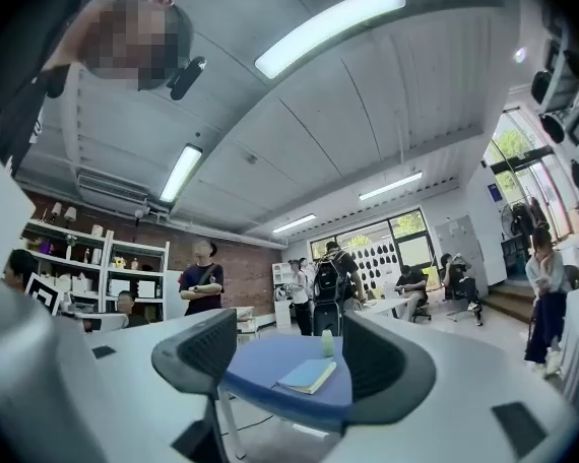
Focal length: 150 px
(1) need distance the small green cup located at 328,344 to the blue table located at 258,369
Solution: 34.7 cm
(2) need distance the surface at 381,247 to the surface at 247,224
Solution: 389.3 cm
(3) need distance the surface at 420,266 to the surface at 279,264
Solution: 410.7 cm
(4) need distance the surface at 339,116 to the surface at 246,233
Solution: 352.8 cm
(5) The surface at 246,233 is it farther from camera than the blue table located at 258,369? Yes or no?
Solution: Yes
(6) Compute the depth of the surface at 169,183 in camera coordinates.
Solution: 170.4 cm
